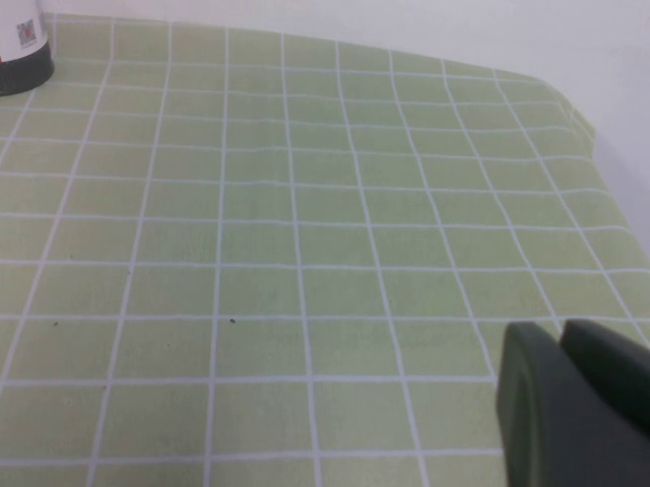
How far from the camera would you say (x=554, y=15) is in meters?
0.525

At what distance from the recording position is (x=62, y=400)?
0.941 ft

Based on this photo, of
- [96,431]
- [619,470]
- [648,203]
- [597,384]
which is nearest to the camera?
[619,470]

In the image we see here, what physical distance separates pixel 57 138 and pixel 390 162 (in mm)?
240

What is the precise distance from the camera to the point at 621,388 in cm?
8.9

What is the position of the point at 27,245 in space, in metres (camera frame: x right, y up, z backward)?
(-0.166, 0.003, -0.355)

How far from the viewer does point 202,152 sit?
17.36 inches

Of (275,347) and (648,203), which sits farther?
(648,203)

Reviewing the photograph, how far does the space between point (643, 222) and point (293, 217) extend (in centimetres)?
44.4

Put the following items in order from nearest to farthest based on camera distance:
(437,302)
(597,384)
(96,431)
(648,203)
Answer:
(597,384) → (96,431) → (437,302) → (648,203)

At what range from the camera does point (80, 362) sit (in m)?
0.303

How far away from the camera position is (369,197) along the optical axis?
42.9 centimetres

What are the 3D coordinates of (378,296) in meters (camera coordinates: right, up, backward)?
(0.037, -0.028, -0.362)

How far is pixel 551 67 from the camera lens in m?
0.555

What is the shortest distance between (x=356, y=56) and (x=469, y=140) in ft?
0.427

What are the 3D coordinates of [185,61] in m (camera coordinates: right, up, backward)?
(-0.111, 0.160, -0.520)

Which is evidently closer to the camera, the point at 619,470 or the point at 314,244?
the point at 619,470

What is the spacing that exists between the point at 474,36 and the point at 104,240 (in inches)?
14.43

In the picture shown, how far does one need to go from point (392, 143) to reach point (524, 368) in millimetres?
387

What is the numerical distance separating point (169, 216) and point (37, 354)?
0.395 feet

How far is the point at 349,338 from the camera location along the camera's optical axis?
337mm

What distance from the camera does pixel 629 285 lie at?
1.309 ft

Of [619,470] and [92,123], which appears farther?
[92,123]
